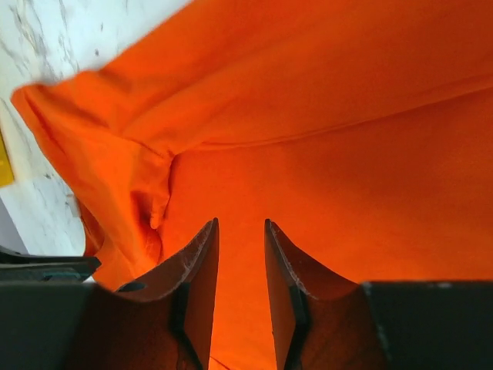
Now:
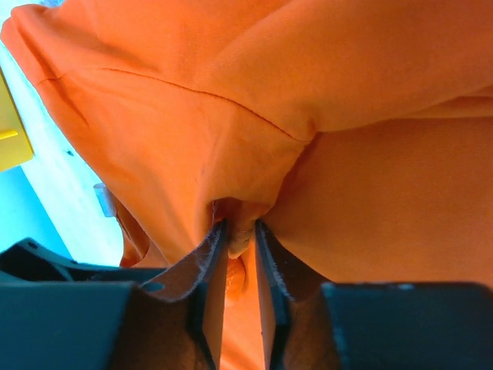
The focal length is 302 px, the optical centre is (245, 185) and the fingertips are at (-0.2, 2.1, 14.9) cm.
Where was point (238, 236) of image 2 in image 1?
[153, 216]
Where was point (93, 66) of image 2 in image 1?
[71, 121]
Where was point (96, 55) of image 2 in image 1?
[74, 115]
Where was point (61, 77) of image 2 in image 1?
[50, 126]
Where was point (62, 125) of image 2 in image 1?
[48, 156]
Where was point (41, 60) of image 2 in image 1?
[38, 115]
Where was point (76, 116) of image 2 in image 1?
[58, 149]
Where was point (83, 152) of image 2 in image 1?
[62, 173]
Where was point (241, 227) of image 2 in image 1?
[155, 211]
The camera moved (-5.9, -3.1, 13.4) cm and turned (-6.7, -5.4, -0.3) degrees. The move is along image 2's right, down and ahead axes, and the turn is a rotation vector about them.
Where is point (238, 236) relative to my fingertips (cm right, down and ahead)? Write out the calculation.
Match in image 1: (153, 216)
Lens distortion: small
Corrected for the turn = (153, 216) rotated by (6.7, 5.4, 0.3) degrees = (184, 180)
Parallax in y = 180 − 236 = -56 px
Pixels from centre = 180 − 185 = -5 px
Depth = (focal length × move down − pixels from centre × move ahead) / parallax = (302 × (-3.1) − (-5) × 13.4) / (-56) = (-936.2 − (-67)) / (-56) = -869.2 / (-56) = 15.5 cm
Right of the camera = (x − centre x) × depth / focal length = (238 − 245) × 15.5 / 302 = -0.4 cm
Down from the camera = (y − centre y) × depth / focal length = (236 − 185) × 15.5 / 302 = 2.6 cm
From the fingertips = (right, down, depth) − fingertips = (-0.4, 2.6, 15.5) − (-0.2, 2.1, 14.9) = (-0.2, 0.5, 0.6) cm
Between the fingers? yes
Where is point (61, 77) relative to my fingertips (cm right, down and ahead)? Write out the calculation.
Match in image 1: (50, 126)
Lens distortion: small, but the shift is too small to rely on once the turn is undone
Depth ≈ 18.4 cm
Right of the camera = (x − centre x) × depth / focal length = (61 − 245) × 18.4 / 302 = -11.2 cm
Down from the camera = (y − centre y) × depth / focal length = (77 − 185) × 18.4 / 302 = -6.6 cm
From the fingertips = (right, down, depth) − fingertips = (-11.2, -6.6, 18.4) − (-0.2, 2.1, 14.9) = (-11.0, -8.7, 3.5) cm
Between the fingers? no
